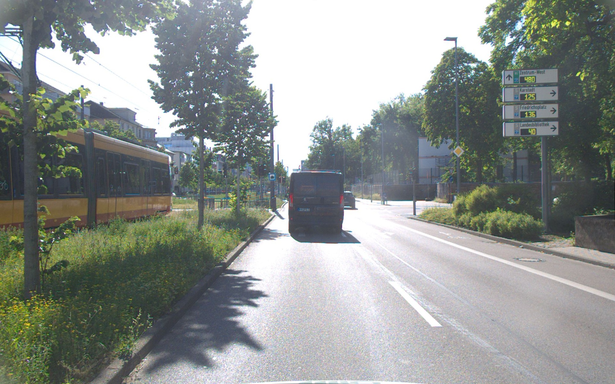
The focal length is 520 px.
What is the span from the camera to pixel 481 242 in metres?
16.4

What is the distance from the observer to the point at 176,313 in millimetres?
5924

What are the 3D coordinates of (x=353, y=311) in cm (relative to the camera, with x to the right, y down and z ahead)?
(54, 153, 675)

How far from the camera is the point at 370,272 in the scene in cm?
985

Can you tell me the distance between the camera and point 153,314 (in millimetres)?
5749

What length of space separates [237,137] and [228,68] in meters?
9.82

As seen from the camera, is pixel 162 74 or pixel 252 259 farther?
pixel 162 74

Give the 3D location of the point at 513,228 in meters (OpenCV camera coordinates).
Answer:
(6.64, 1.27, 17.11)

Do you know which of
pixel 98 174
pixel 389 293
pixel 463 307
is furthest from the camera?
pixel 98 174

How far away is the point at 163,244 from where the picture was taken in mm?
10616

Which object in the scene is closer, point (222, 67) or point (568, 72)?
point (222, 67)

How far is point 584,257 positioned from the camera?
12.2 m

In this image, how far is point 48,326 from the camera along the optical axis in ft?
15.4

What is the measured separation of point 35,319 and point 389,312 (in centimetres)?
399

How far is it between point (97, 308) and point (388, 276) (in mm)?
5418

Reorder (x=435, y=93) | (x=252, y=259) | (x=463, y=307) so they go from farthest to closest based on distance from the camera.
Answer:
(x=435, y=93) > (x=252, y=259) > (x=463, y=307)

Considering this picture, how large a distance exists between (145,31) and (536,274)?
25.6 ft

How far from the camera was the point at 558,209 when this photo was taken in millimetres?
19965

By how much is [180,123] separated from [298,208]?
4.90 metres

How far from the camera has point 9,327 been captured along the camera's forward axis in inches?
161

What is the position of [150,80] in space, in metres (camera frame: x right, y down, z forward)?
(-5.08, -3.24, 16.20)

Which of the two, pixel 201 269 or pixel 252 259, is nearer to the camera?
pixel 201 269

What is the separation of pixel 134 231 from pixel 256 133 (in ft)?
36.1
